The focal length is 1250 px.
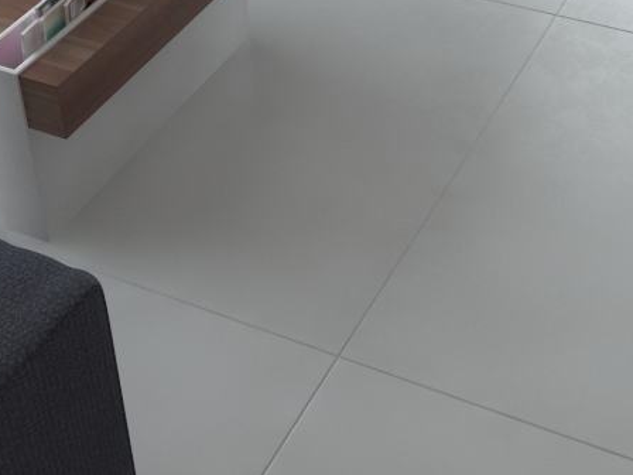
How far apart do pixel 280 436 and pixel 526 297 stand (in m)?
0.47

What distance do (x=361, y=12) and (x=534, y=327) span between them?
97 centimetres

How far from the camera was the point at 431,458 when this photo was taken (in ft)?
5.80

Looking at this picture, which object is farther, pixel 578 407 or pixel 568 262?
pixel 568 262

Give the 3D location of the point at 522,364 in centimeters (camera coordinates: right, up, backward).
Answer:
(31, -19, -190)

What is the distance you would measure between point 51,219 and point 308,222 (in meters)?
0.43

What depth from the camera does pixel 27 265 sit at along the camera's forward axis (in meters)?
1.34

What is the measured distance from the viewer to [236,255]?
209 centimetres

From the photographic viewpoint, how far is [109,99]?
7.07ft

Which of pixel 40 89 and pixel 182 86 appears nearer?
pixel 40 89

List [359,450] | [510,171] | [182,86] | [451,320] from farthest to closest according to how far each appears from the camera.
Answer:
1. [182,86]
2. [510,171]
3. [451,320]
4. [359,450]

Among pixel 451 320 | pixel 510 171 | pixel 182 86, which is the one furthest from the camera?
pixel 182 86

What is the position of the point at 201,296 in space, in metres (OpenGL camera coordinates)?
(-0.18, -0.09, -2.01)

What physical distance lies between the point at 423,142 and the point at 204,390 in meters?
0.70

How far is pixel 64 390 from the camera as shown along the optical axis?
1328 millimetres

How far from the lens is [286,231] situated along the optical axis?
213cm

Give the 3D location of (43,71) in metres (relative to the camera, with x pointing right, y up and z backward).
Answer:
(-0.42, 0.25, -1.90)

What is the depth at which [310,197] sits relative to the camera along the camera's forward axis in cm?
219

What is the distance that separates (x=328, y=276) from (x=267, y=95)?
52 cm

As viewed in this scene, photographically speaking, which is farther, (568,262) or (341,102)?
(341,102)

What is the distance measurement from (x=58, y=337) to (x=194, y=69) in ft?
3.93

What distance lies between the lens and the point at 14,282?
4.33 ft

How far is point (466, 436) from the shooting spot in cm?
180
